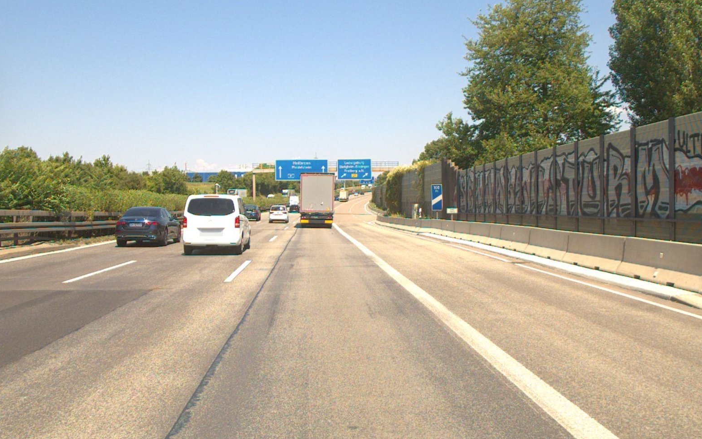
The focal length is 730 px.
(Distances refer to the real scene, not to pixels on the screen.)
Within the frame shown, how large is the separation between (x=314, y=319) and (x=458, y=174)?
103 ft

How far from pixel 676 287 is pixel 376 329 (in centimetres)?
700

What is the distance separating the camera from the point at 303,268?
18201mm

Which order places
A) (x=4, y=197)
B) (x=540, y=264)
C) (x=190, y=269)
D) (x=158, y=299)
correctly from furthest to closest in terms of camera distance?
(x=4, y=197)
(x=540, y=264)
(x=190, y=269)
(x=158, y=299)

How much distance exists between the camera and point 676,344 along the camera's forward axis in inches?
342

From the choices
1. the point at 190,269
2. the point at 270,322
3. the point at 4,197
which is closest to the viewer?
the point at 270,322

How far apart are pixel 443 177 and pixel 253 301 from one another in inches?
1431

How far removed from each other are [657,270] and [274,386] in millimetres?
10743

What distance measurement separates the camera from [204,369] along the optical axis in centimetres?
698

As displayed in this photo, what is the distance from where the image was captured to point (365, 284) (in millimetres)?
14621

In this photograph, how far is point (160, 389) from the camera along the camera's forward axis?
6141mm

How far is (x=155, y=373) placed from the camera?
22.7 feet

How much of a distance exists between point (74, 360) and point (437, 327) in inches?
178

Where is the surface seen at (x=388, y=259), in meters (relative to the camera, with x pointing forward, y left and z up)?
(21.75, -1.12, -1.14)

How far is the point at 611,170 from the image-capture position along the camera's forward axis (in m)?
20.2

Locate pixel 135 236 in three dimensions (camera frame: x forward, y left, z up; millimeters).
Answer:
(25638, 7634, -583)

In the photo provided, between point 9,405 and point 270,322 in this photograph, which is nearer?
point 9,405

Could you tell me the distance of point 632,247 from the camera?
15.9 meters

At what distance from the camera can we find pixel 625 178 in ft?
63.2

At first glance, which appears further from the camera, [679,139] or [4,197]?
[4,197]

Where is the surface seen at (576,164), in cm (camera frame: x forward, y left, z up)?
(2280, -698, 164)

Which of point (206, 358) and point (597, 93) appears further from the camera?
point (597, 93)

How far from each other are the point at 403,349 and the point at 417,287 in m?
6.27
